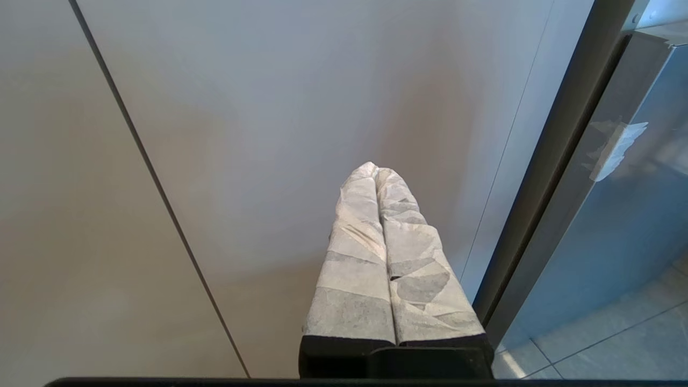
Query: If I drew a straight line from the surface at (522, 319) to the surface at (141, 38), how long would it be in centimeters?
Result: 87.2 centimeters
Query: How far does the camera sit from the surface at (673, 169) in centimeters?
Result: 55.9 centimeters
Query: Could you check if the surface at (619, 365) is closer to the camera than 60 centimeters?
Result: No
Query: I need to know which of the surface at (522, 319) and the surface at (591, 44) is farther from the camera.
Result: The surface at (522, 319)
